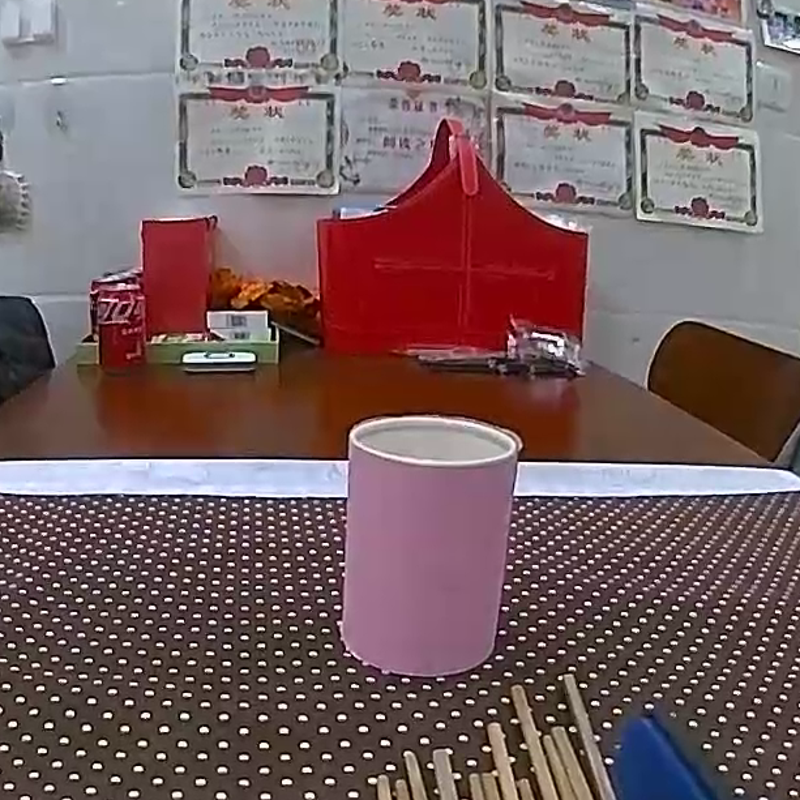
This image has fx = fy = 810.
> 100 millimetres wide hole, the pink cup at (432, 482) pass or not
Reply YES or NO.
YES
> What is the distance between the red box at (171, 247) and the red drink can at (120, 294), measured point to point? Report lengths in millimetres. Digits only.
192
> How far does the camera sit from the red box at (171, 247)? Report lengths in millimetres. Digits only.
1202
